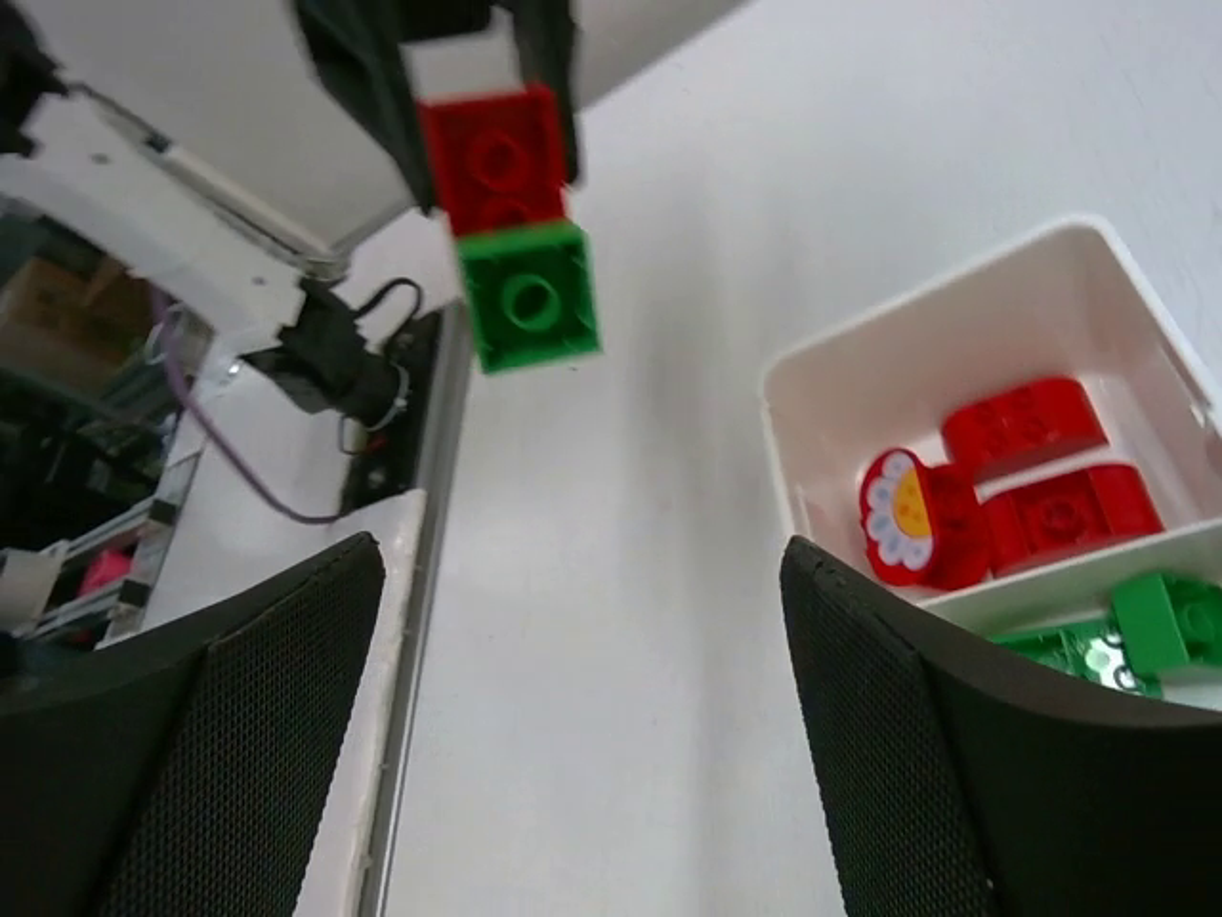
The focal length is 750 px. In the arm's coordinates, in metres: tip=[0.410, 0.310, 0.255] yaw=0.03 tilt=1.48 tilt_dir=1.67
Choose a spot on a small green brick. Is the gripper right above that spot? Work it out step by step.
Small green brick: pixel (527, 276)
Going straight down, the gripper lands at: (927, 759)
Error right in the image ≈ -0.008 m
Error up in the image ≈ 0.071 m
Image right, in the arm's axes = (cos(yaw), sin(yaw)) = (cos(0.03), sin(0.03)) = (1.000, 0.030)
Image up, in the arm's axes = (-sin(yaw), cos(yaw)) = (-0.030, 1.000)
Move = error right × image right + error up × image up = -0.008 × (1.000, 0.030) + 0.071 × (-0.030, 1.000) = (-0.010, 0.071) m
Goal = tip + move = (0.410, 0.310) + (-0.010, 0.071) = (0.400, 0.381) m
Distance to move = √((-0.010)² + 0.071²) = 0.072 m
Lined up (within 0.02 m)? 0.072 ≥ 0.02, so no
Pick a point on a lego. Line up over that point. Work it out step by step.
Lego: pixel (1041, 421)
Going straight down, the gripper lands at: (927, 759)
Error right in the image ≈ 0.083 m
Error up in the image ≈ 0.124 m
Image right, in the arm's axes = (cos(yaw), sin(yaw)) = (cos(0.03), sin(0.03)) = (1.000, 0.030)
Image up, in the arm's axes = (-sin(yaw), cos(yaw)) = (-0.030, 1.000)
Move = error right × image right + error up × image up = 0.083 × (1.000, 0.030) + 0.124 × (-0.030, 1.000) = (0.079, 0.126) m
Goal = tip + move = (0.410, 0.310) + (0.079, 0.126) = (0.489, 0.436) m
Distance to move = √(0.079² + 0.126²) = 0.149 m
Lined up already (within 0.02 m)? 0.149 ≥ 0.02, so no
